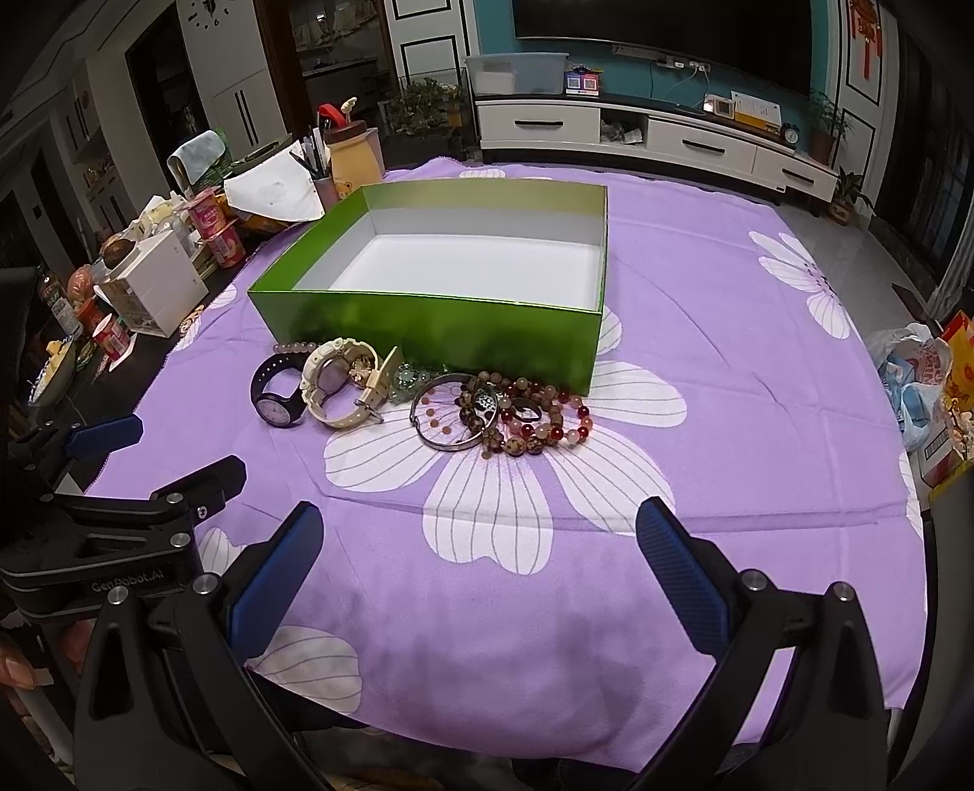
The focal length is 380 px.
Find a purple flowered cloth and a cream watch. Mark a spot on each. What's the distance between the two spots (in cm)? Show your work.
Purple flowered cloth: pixel (478, 605), depth: about 17.7 cm
Cream watch: pixel (353, 361), depth: about 27.3 cm
Difference in the image plane: about 16.8 cm
Depth difference = 27.3 - 17.7 = 9.6 cm
Distance = sqrt(difference in the image plane^2 + depth difference^2) = sqrt(16.8^2 + 9.6^2) = 19.3 cm
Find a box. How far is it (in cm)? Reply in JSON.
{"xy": [475, 275], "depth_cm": 34.5}
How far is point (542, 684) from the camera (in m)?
0.15
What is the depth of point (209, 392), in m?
0.30
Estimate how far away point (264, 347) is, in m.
0.32
